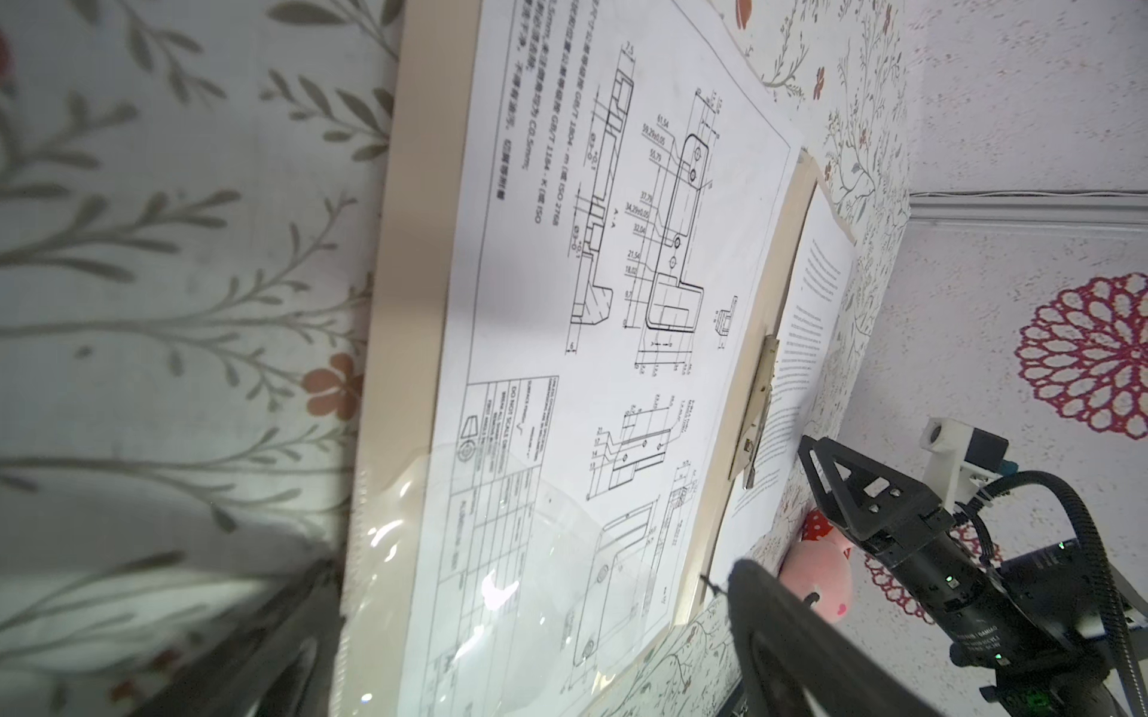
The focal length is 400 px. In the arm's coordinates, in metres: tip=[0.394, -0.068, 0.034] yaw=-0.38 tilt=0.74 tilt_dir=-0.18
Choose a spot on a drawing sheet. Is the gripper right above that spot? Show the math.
Drawing sheet: at (631, 158)
Spot straight below the gripper: (463, 513)
Error right in the image ≈ 0.069 m
Error up in the image ≈ 0.093 m
Image right, in the arm's axes = (cos(yaw), sin(yaw)) = (cos(-0.38), sin(-0.38)) = (0.929, -0.371)
Image up, in the arm's axes = (-sin(yaw), cos(yaw)) = (0.371, 0.929)
Move = error right × image right + error up × image up = 0.069 × (0.929, -0.371) + 0.093 × (0.371, 0.929) = (0.099, 0.061) m
Target = tip + move = (0.394, -0.068) + (0.099, 0.061) = (0.493, -0.007) m
Length of the move = √(0.099² + 0.061²) = 0.116 m
Lined up (within 0.02 m)? 0.116 ≥ 0.02, so no
